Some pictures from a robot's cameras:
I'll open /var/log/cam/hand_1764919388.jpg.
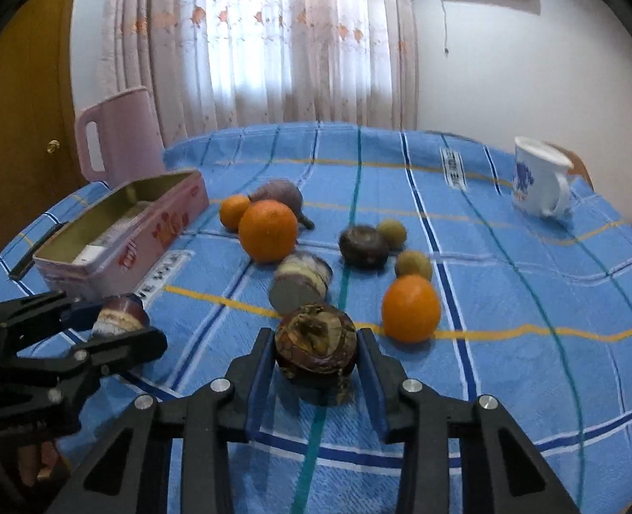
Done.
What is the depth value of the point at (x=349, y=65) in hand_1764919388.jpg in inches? approximately 56.0 in
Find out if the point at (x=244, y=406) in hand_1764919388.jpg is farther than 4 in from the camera no
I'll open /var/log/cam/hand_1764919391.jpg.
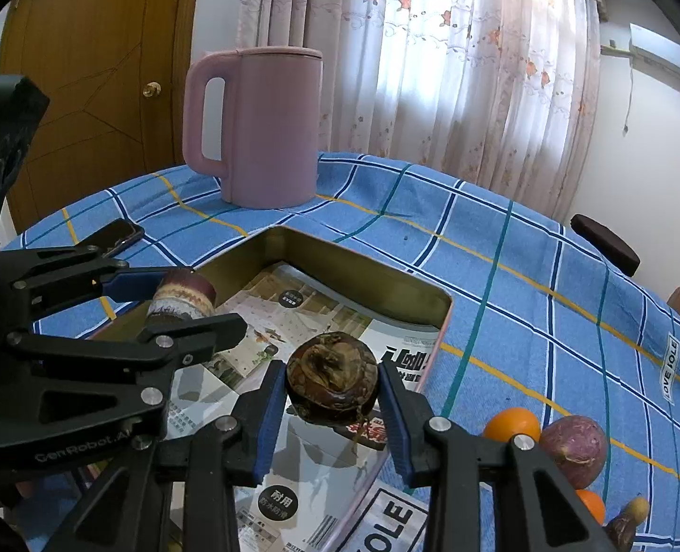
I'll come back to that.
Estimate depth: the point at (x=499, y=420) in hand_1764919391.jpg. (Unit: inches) approximately 5.0 in
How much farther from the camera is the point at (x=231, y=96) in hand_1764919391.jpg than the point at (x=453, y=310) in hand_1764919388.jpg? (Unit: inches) 5.3 in
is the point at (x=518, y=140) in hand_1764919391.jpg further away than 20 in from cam yes
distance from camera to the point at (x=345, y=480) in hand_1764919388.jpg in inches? approximately 3.1 in
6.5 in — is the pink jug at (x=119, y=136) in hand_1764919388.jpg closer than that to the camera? no
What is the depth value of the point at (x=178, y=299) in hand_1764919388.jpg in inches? approximately 6.8 in
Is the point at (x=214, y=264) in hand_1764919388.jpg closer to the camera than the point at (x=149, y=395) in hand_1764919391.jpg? no
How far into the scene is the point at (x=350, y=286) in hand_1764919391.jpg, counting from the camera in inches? approximately 8.6 in
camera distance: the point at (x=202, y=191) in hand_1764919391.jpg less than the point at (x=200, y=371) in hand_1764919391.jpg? no
